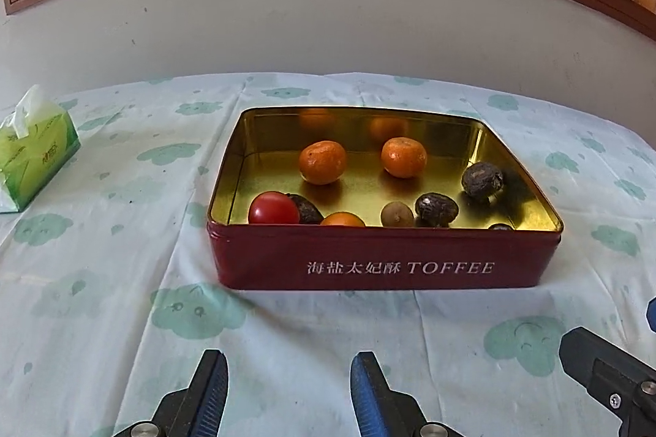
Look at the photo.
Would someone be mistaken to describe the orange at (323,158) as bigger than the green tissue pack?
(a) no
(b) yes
b
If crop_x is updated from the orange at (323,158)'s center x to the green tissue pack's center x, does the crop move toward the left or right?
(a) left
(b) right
a
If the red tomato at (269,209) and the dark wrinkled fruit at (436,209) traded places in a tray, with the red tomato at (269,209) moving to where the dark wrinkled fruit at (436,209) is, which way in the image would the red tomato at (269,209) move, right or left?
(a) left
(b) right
b
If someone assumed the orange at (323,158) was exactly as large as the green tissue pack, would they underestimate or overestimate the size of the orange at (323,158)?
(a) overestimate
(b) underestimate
a
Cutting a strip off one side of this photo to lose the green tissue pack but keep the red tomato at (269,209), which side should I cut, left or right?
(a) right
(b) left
b
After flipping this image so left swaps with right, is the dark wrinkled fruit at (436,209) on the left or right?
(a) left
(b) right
a
